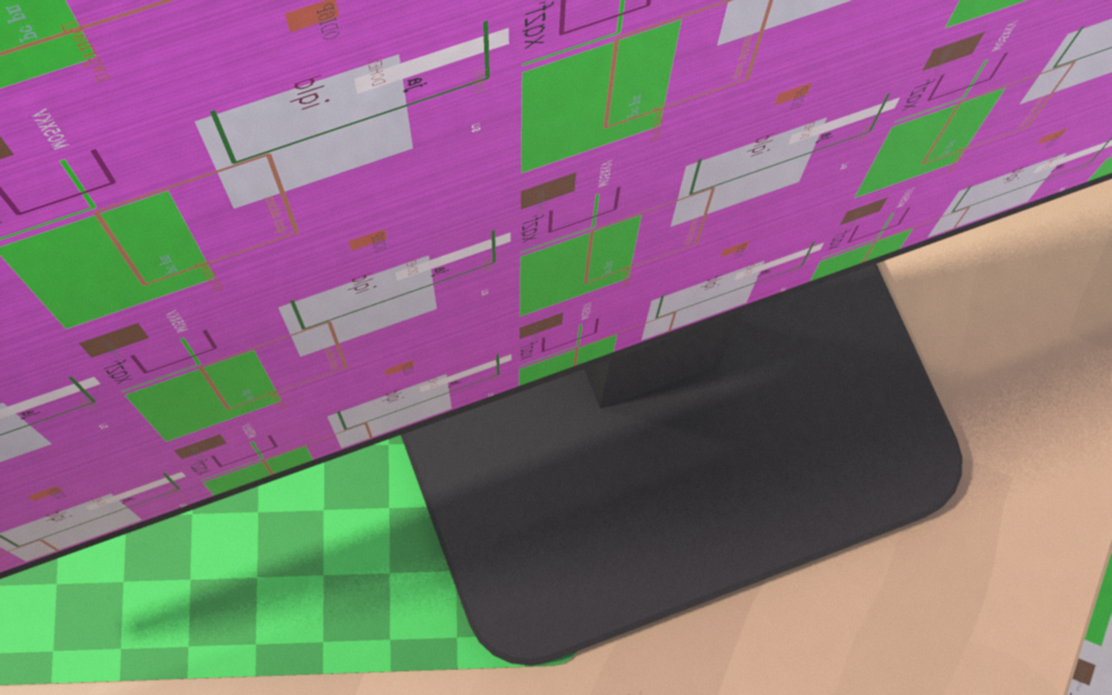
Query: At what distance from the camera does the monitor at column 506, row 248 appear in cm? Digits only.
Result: 42.4
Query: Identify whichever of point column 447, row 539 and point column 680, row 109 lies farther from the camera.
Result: point column 447, row 539
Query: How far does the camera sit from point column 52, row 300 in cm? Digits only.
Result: 34.8
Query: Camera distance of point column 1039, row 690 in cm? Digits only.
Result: 66.6
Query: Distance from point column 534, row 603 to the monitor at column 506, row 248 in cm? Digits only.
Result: 26.9
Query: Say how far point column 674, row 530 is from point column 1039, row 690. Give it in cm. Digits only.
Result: 16.4
